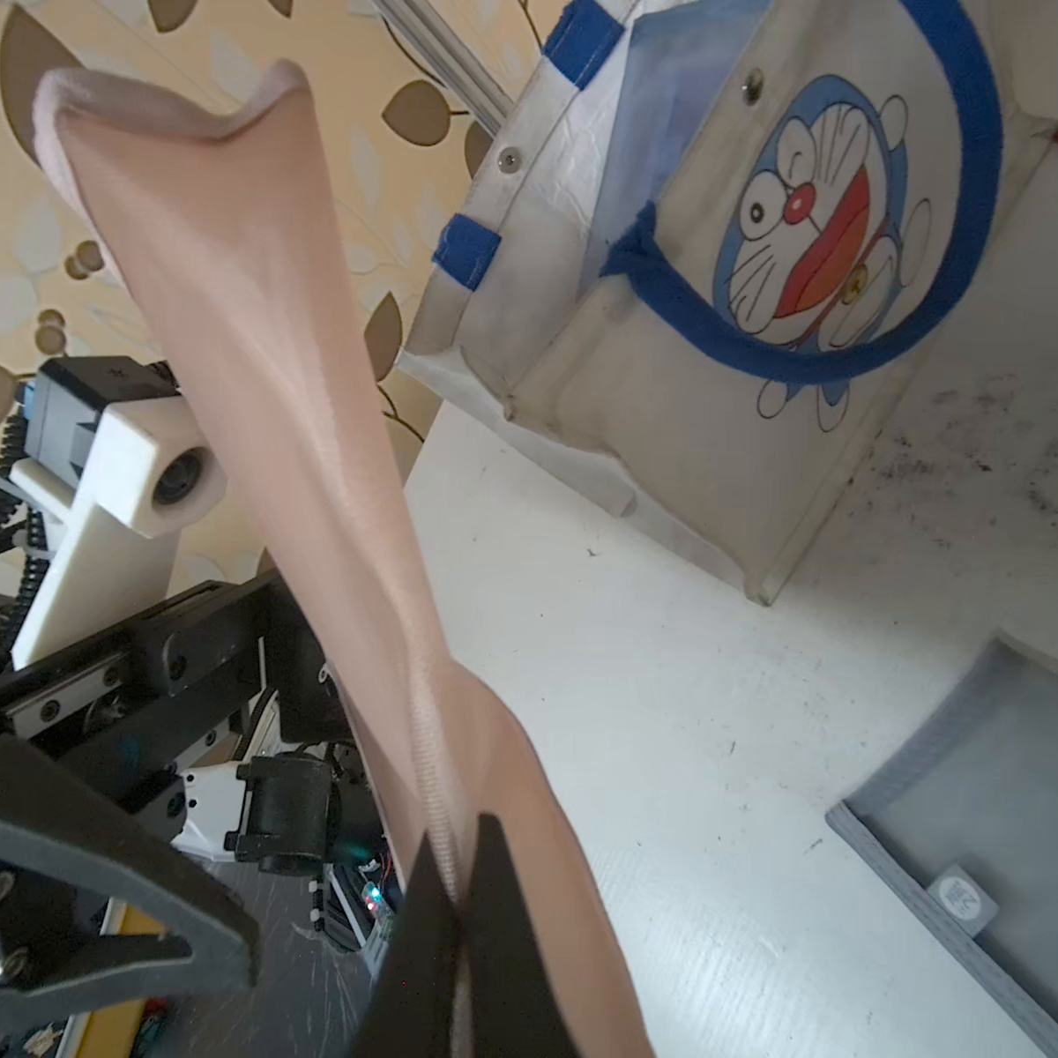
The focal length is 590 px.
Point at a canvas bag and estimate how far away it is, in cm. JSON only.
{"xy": [696, 387], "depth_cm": 29.9}
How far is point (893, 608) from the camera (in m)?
0.328
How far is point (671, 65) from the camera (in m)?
0.334
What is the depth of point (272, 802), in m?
0.506
